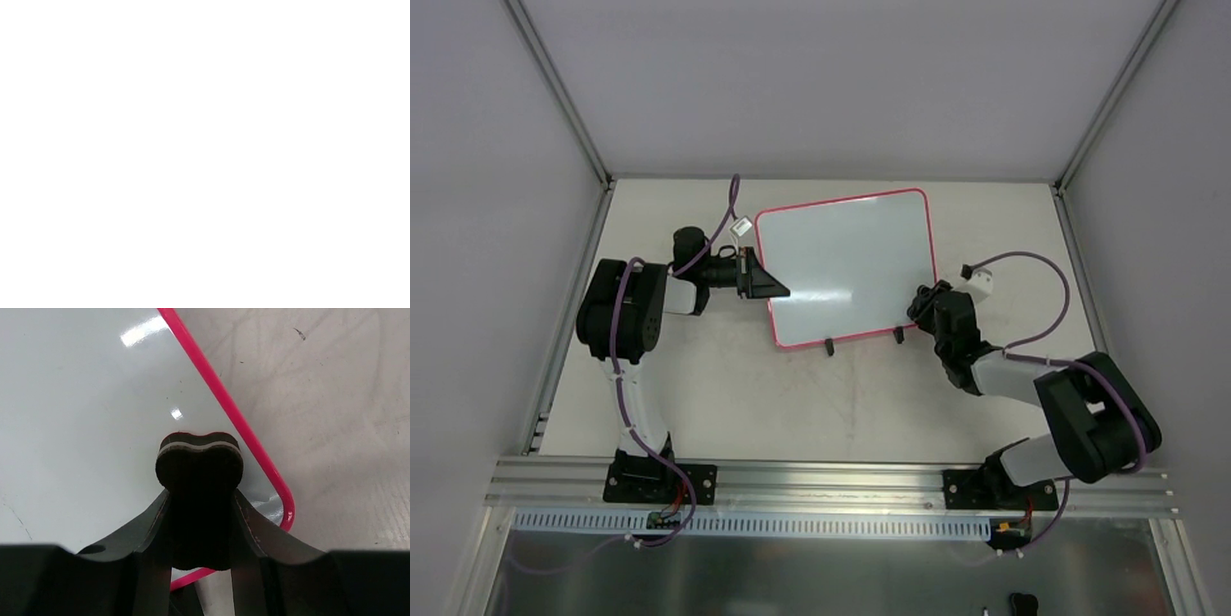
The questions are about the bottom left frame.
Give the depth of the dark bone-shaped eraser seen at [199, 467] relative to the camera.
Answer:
12.6 centimeters
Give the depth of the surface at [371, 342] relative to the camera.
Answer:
18.1 centimeters
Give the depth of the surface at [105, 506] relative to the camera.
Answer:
16.0 centimeters
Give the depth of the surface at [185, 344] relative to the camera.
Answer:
12.5 centimeters
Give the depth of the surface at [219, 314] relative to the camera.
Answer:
23.8 centimeters
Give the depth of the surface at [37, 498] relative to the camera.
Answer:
16.6 centimeters
